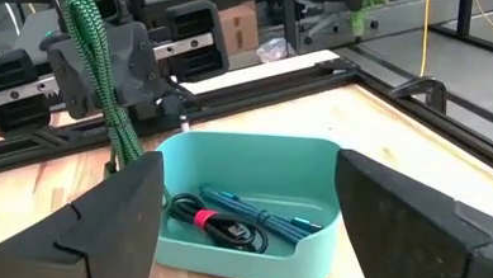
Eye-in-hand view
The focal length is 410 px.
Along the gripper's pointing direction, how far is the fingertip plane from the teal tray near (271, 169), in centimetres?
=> 30.6
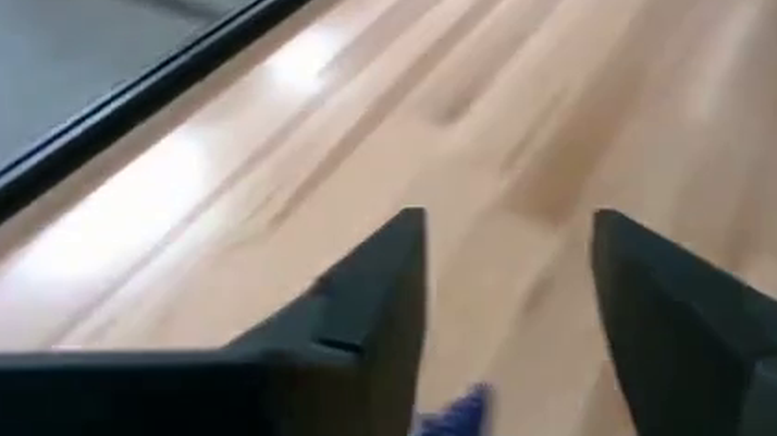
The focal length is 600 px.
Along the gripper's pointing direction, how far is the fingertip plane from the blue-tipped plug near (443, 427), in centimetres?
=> 8.3
